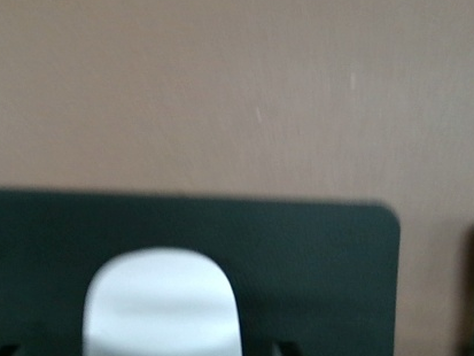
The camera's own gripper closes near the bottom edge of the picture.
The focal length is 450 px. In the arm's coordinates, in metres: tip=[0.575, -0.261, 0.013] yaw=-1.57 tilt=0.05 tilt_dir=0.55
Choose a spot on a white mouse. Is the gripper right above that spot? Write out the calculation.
White mouse: pixel (161, 351)
Where the gripper would land: (154, 340)
Offset right in the picture ≈ 0.003 m
Offset up in the picture ≈ -0.004 m
Picture right, in the arm's axes = (cos(yaw), sin(yaw)) = (cos(-1.57), sin(-1.57)) = (0.001, -1.000)
Picture up, in the arm's axes = (-sin(yaw), cos(yaw)) = (1.000, 0.001)
Move = offset right · picture right + offset up · picture up = 0.003 · (0.001, -1.000) + (-0.004) · (1.000, 0.001) = (-0.004, -0.003) m
Target = tip + move = (0.575, -0.261) + (-0.004, -0.003) = (0.571, -0.264) m
Distance to move = √((-0.004)² + (-0.003)²) = 0.005 m
Lined up (within 0.02 m)? 0.005 < 0.02, so yes
